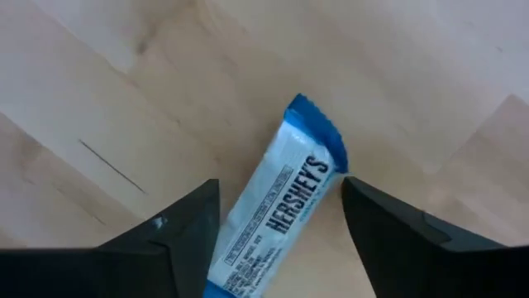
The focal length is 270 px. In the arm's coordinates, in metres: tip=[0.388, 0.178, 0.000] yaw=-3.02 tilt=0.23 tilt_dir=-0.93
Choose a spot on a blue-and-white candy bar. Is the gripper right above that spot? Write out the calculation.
Blue-and-white candy bar: at (277, 212)
Going straight down, the gripper lands at: (289, 194)
Offset right in the image ≈ -0.004 m
Offset up in the image ≈ -0.003 m
Image right, in the arm's axes = (cos(yaw), sin(yaw)) = (cos(-3.02), sin(-3.02)) = (-0.993, -0.121)
Image up, in the arm's axes = (-sin(yaw), cos(yaw)) = (0.121, -0.993)
Move = offset right * image right + offset up * image up = -0.004 * (-0.993, -0.121) + (-0.003) * (0.121, -0.993) = (0.004, 0.003) m
New position = tip + move = (0.388, 0.178) + (0.004, 0.003) = (0.392, 0.181) m
Distance to move = sqrt(0.004^2 + 0.003^2) = 0.005 m
Lined up (within 0.02 m)? 0.005 < 0.02, so yes
